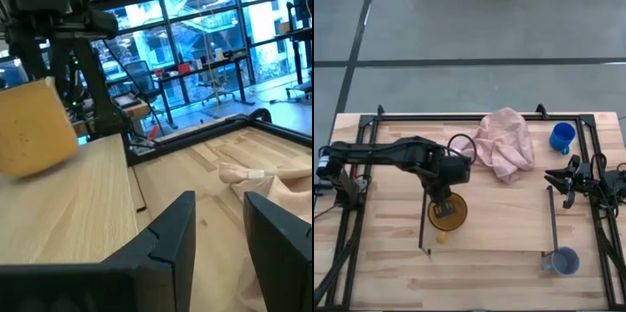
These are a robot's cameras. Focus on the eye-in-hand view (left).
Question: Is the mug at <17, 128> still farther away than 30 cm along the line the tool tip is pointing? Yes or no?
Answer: no

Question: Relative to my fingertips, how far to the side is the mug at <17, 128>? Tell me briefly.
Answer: Something like 21 cm left.

